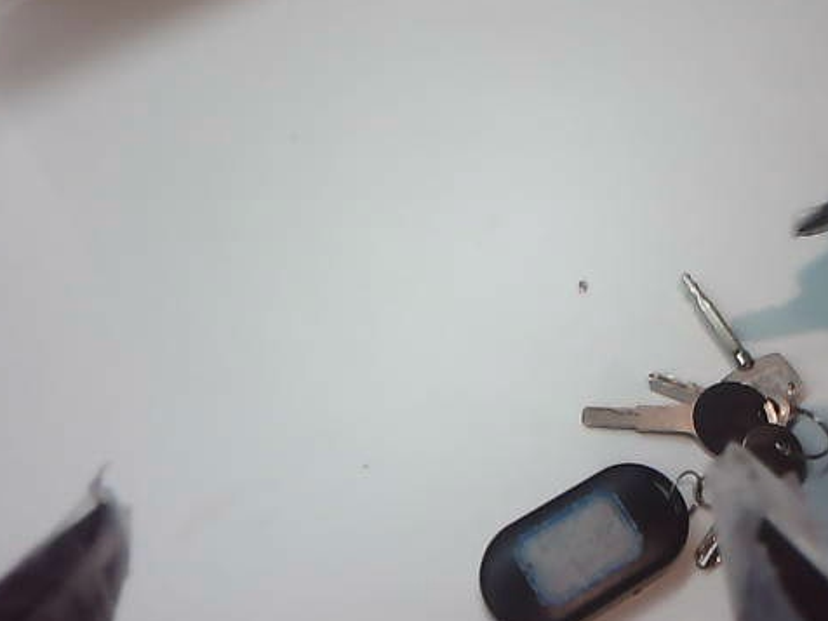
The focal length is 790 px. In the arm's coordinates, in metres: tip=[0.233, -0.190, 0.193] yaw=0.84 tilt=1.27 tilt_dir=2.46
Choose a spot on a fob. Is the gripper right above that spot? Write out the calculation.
Fob: pixel (583, 552)
Going straight down, the gripper lands: below the image
Error right in the image: about 0.013 m
Error up in the image: about 0.056 m
Image right, in the arm's axes = (cos(yaw), sin(yaw)) = (cos(0.84), sin(0.84)) = (0.667, 0.745)
Image up, in the arm's axes = (-sin(yaw), cos(yaw)) = (-0.745, 0.667)
Move = error right * image right + error up * image up = 0.013 * (0.667, 0.745) + 0.056 * (-0.745, 0.667) = (-0.033, 0.047) m
Goal = tip + move = (0.233, -0.190) + (-0.033, 0.047) = (0.200, -0.143) m
Length of the move = sqrt((-0.033)^2 + 0.047^2) = 0.057 m
Lined up (within 0.02 m)? 0.057 >= 0.02, so no
